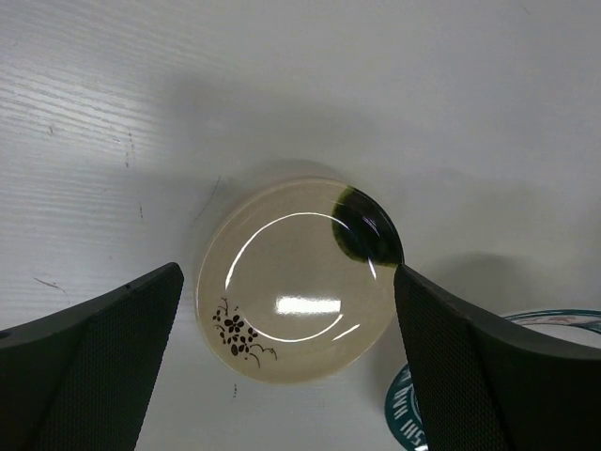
Q1. Need the closer of the surface at (220, 368) and the surface at (310, 31) to the camera.
1: the surface at (220, 368)
2: the surface at (310, 31)
A1. 2: the surface at (310, 31)

Q2. Find the depth of the cream plate seen at (295, 301).
1: 132 millimeters
2: 264 millimeters
A2. 2: 264 millimeters

Q3. Check which of the surface at (175, 169) and the surface at (516, 369) is farther from the camera.
1: the surface at (516, 369)
2: the surface at (175, 169)
A3. 2: the surface at (175, 169)

